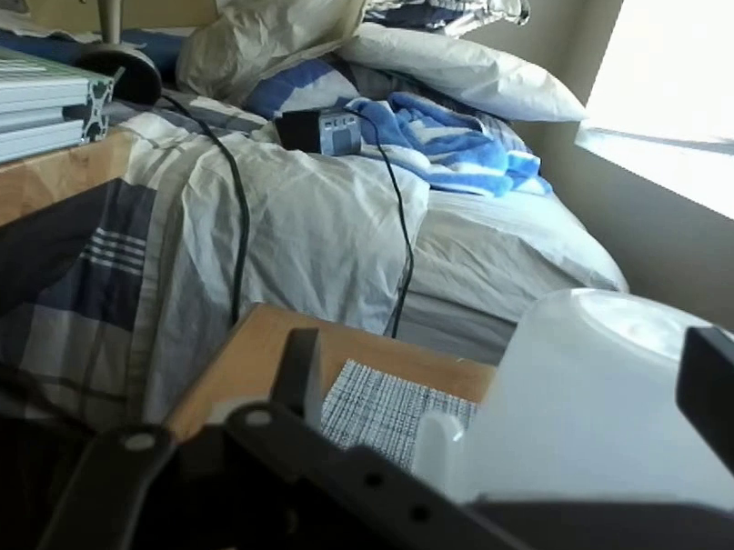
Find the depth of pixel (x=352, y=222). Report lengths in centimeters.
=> 74.1 cm.
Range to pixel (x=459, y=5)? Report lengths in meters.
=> 1.321 m.
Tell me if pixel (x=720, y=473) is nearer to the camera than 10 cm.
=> Nope.
